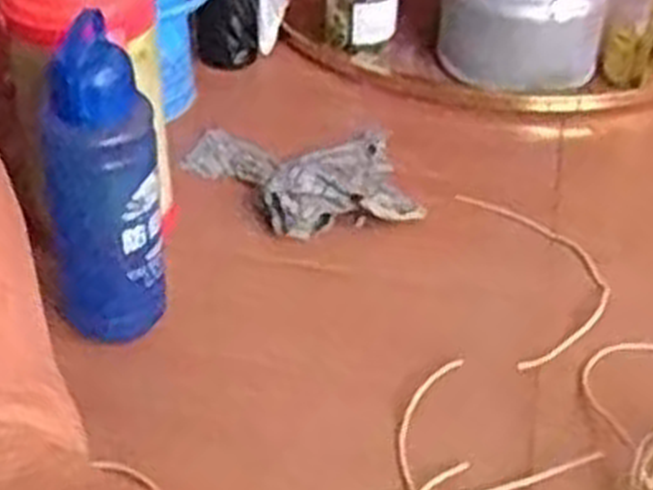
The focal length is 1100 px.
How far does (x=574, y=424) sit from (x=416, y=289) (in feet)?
0.791

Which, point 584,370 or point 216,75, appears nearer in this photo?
point 584,370

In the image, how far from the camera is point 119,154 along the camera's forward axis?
3.128 feet

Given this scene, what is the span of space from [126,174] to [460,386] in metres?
0.378

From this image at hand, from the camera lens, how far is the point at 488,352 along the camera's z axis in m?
1.089

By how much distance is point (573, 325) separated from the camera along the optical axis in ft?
3.685

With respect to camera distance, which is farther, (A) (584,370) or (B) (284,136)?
(B) (284,136)

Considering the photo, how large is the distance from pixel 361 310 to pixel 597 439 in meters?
0.286

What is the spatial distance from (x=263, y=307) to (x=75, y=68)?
34.6cm

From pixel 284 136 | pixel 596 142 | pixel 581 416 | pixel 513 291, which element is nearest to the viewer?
pixel 581 416

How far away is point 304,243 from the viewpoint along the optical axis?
1.219 meters

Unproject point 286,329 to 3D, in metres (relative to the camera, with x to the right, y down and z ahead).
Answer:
(-0.042, 0.086, 1.127)

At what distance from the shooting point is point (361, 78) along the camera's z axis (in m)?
1.441

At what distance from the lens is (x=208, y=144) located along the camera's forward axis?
1.317 m

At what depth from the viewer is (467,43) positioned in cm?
142.9

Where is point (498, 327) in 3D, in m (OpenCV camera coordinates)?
(0.174, 0.084, 1.122)

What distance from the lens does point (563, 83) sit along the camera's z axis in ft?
4.565

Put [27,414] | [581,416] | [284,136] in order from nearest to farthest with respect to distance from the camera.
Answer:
[27,414] → [581,416] → [284,136]

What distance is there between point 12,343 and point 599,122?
1.164 meters

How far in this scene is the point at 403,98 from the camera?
55.84 inches

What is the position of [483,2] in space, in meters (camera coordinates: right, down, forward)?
(0.192, -0.296, 1.365)

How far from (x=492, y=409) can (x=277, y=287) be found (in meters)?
0.269

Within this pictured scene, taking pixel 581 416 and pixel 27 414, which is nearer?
pixel 27 414
